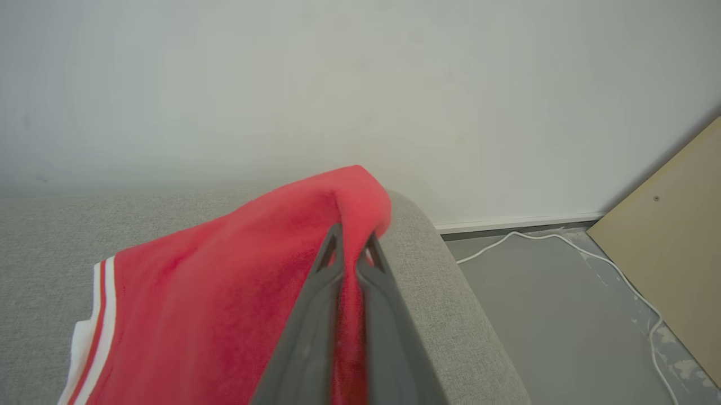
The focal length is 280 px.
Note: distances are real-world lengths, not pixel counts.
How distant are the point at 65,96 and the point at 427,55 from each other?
43.5 centimetres

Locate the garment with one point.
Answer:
(225,293)

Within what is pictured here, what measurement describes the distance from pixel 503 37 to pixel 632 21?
0.783 feet

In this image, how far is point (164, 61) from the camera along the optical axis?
29.4 centimetres

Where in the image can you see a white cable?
(563, 239)

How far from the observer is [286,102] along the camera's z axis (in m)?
0.372

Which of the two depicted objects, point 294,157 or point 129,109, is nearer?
point 129,109

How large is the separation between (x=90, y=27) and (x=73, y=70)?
0.053 m

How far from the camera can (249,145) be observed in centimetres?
40.5

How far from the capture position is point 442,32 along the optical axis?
0.358 m

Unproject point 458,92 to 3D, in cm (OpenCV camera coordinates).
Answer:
(15.6, -17.1, 43.5)

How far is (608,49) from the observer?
43.6 cm

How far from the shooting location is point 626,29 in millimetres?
416

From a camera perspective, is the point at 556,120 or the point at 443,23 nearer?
the point at 443,23

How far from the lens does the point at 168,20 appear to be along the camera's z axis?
0.878 feet

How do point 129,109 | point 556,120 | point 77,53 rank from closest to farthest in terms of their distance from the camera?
1. point 77,53
2. point 129,109
3. point 556,120

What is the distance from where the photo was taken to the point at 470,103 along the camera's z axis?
0.456 m

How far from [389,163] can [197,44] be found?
333 mm

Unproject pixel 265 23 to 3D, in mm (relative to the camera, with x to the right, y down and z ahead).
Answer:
(-102, -193, 296)

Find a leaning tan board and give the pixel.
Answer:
[676, 225]
